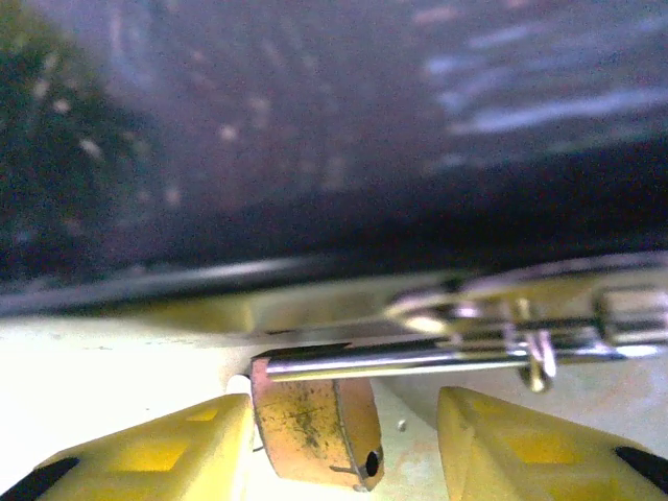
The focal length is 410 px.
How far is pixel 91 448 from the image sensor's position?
0.220 ft

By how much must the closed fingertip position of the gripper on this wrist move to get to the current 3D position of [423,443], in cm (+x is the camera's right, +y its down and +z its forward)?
(1.8, 0.9, 0.2)

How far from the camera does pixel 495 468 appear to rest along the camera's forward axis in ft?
0.198

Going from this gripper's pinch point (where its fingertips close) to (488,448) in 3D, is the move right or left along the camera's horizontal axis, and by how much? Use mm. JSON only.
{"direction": "right", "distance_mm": 23}

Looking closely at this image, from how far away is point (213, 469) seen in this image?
0.068 metres

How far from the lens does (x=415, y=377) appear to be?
99 millimetres

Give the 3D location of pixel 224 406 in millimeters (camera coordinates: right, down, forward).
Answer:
(-23, 31, 82)

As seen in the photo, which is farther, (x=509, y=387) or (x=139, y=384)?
(x=139, y=384)

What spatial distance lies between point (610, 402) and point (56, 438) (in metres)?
0.151

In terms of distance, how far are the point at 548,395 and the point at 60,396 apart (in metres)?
0.140

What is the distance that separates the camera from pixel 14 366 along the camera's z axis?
134 mm

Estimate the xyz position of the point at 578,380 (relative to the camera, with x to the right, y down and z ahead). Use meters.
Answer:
(0.054, 0.029, 0.089)

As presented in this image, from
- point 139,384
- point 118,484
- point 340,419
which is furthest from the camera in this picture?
point 139,384

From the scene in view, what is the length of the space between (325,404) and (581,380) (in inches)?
2.24

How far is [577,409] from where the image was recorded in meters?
0.088

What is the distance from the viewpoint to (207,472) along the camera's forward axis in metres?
0.065

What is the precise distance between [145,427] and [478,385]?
0.234ft

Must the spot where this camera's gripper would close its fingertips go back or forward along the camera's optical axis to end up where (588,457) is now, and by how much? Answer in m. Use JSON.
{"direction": "back", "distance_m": 0.031}

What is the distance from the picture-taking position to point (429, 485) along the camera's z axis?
0.303 ft

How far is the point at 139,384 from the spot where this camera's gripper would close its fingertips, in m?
0.066

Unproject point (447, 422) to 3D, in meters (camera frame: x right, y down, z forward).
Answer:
(0.023, 0.036, 0.084)

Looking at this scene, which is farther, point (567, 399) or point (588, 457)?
point (567, 399)

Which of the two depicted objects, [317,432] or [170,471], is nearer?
[170,471]

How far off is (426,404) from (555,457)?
0.103 ft

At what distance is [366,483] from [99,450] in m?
0.051

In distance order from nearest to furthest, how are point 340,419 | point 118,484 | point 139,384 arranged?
1. point 118,484
2. point 340,419
3. point 139,384

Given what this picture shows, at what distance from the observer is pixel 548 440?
70mm
